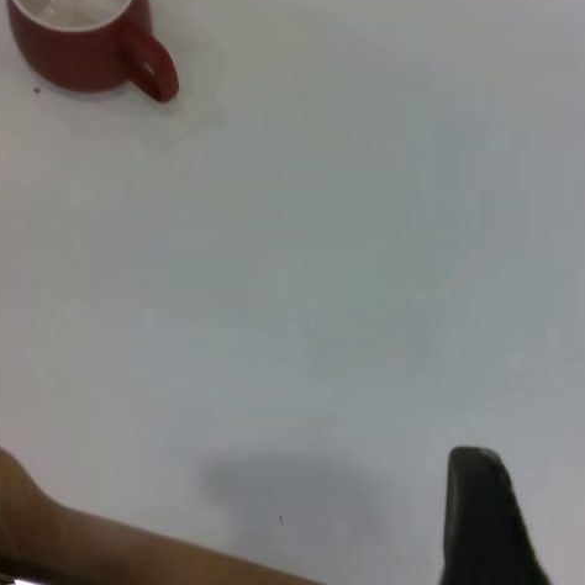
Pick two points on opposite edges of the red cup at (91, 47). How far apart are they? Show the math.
Physical size ≈ 10.0 cm
Opposite edges: (19, 47), (163, 47)
Size in pixels = 163 − 19 = 144 px
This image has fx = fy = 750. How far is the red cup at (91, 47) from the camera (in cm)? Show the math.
Depth = focal length × physical size / size in pixels = 750 × 10.0 / 144 = 52.1 cm
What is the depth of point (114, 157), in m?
0.560
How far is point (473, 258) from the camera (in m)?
0.598
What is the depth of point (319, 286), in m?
0.571
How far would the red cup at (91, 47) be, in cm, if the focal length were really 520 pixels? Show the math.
Depth = focal length × physical size / size in pixels = 520 × 10.0 / 144 = 36.1 cm
